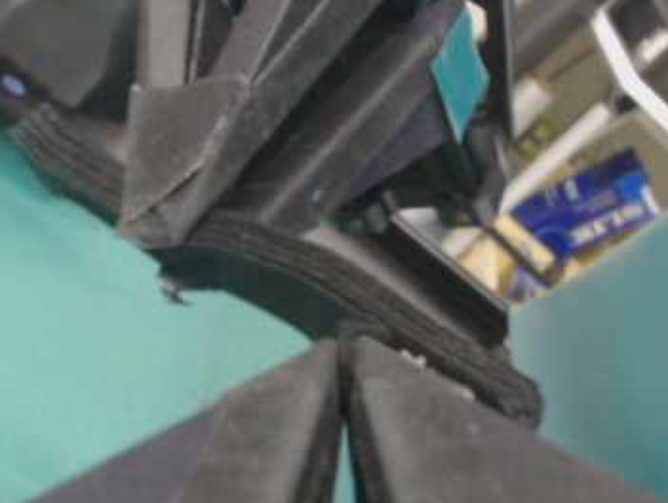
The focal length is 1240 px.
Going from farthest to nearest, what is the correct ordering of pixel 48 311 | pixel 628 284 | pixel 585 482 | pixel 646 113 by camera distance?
pixel 646 113
pixel 628 284
pixel 48 311
pixel 585 482

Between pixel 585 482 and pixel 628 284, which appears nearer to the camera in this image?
pixel 585 482

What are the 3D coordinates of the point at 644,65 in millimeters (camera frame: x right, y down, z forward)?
(613, -365, 2474)

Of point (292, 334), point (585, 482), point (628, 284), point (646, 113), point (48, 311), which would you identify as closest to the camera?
point (585, 482)

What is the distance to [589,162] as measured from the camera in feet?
9.03

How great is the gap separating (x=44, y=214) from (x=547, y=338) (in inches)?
15.65

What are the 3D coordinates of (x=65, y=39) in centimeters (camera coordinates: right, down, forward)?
(-13.1, -10.3, 61.5)

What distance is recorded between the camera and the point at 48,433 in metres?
0.49

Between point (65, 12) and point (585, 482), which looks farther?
point (65, 12)

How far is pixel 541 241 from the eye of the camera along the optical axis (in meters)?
2.85

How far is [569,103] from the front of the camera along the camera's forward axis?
2889 millimetres

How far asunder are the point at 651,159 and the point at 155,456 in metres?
2.70

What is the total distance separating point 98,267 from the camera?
23.40 inches

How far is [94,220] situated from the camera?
0.62m

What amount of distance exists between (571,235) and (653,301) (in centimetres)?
207.2

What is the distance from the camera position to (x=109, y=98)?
2.108 ft

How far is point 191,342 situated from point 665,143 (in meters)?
2.04

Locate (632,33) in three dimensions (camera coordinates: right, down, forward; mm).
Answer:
(610, -444, 2563)

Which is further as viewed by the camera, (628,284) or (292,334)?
(628,284)

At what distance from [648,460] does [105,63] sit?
549 millimetres

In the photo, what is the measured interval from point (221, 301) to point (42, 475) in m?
0.56

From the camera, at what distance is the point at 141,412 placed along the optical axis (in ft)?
0.41

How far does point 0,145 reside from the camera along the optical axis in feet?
1.98
